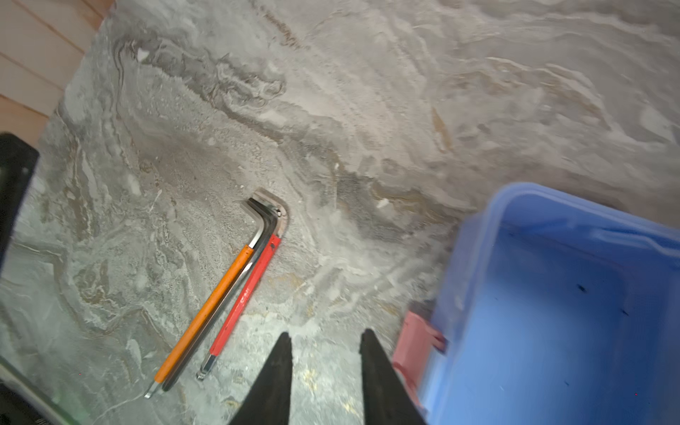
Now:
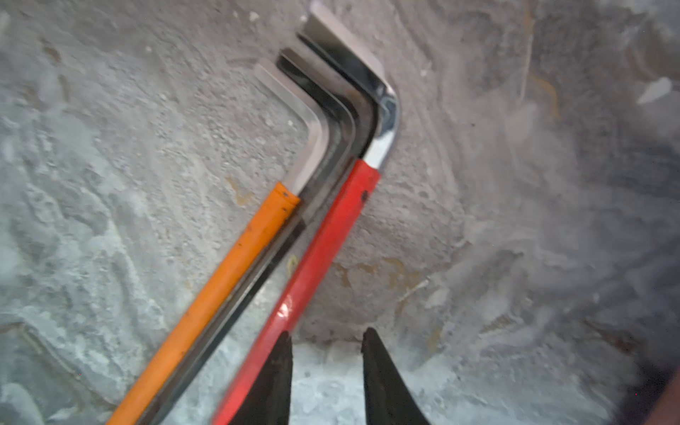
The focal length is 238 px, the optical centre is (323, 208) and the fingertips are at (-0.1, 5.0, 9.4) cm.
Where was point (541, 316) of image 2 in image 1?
[354, 297]
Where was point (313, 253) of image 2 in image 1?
[256, 270]
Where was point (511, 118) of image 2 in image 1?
[331, 215]
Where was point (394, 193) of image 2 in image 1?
[290, 246]
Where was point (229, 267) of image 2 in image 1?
[225, 279]
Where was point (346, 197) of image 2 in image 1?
[269, 247]
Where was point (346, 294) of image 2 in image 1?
[273, 290]
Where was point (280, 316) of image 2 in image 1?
[243, 297]
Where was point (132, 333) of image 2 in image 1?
[185, 312]
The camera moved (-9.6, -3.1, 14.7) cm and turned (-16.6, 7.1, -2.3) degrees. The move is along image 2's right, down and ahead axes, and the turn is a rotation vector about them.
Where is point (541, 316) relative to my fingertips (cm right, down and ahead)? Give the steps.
Match in image 1: (354, 297)
Lens distortion: small
Without the rotation = (354, 297) rotated by (16.6, -7.1, 2.3) degrees = (321, 224)
Disparity in x = 321 − 541 = -220 px
Pixels from centre = 321 − 323 = -2 px
Depth = (focal length × move right − pixels from centre × move ahead) / disparity = (238 × (-9.6) − (-2) × 14.7) / (-220) = (-2284.8 − (-29.4)) / (-220) = -2255.4 / (-220) = 10.3 cm
Right of the camera ≈ 9.5 cm
Down from the camera ≈ 4.4 cm
Offset = (right, down, depth) − fingertips = (9.5, 4.4, 10.3) − (-0.1, 5.0, 9.4) = (9.6, -0.6, 0.9) cm
If I closed now, would that point be between the fingertips? no
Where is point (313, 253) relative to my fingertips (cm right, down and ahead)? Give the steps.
Match in image 1: (256, 270)
Lens distortion: small
Without the rotation = (256, 270) rotated by (16.6, -7.1, 2.3) degrees = (224, 197)
Disparity in x = 224 − 313 = -89 px
Pixels from centre = 224 − 323 = -99 px
Depth = (focal length × move right − pixels from centre × move ahead) / disparity = (238 × (-9.6) − (-99) × 14.7) / (-89) = (-2284.8 − (-1455.3)) / (-89) = -829.5 / (-89) = 9.3 cm
Right of the camera = (x − centre x) × depth / focal length = (313 − 323) × 9.3 / 238 = -0.4 cm
Down from the camera = (y − centre y) × depth / focal length = (253 − 208) × 9.3 / 238 = 1.8 cm
Offset = (right, down, depth) − fingertips = (-0.4, 1.8, 9.3) − (-0.1, 5.0, 9.4) = (-0.3, -3.2, -0.1) cm
If I closed now, would that point be between the fingertips? no
